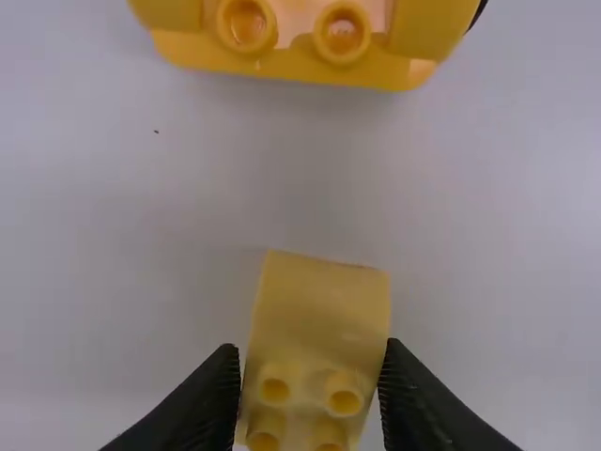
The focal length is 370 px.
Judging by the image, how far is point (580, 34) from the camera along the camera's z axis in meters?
0.08

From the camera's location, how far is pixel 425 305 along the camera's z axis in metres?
0.10

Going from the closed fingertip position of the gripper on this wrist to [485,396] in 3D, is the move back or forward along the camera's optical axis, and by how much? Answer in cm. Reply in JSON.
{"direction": "forward", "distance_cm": 1.9}

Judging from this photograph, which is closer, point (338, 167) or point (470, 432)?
point (470, 432)

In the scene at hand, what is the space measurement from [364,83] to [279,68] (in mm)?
16

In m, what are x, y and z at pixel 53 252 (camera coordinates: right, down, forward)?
(-0.071, 0.006, 0.101)

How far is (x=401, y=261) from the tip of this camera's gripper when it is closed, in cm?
3.6

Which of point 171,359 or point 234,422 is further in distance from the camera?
point 171,359

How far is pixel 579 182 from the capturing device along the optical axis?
0.09 meters

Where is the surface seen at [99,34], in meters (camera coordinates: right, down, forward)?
(-0.048, -0.044, 0.082)

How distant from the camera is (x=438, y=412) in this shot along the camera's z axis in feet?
0.19

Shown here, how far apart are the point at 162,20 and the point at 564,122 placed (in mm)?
90

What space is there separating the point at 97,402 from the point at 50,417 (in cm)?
1.8

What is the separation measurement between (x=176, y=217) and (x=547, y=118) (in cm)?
9.5

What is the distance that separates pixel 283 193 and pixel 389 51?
4.4cm

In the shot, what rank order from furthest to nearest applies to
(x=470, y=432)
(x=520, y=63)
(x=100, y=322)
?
1. (x=100, y=322)
2. (x=520, y=63)
3. (x=470, y=432)

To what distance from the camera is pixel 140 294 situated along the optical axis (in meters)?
0.10

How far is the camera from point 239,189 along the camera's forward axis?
9.4 centimetres

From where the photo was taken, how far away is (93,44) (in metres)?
0.08

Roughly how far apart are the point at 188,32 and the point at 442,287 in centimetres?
8.6

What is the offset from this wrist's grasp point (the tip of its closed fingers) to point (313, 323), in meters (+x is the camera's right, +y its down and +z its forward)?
(0.001, -0.013, -0.012)

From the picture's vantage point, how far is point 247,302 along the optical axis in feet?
0.34

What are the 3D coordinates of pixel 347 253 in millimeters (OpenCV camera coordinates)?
(11, 6, 99)

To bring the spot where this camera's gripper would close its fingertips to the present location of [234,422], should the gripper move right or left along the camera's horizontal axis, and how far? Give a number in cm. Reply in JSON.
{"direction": "left", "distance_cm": 1.8}

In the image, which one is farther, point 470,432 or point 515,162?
point 515,162

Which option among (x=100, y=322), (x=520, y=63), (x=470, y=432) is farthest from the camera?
(x=100, y=322)

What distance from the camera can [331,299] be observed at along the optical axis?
0.09m
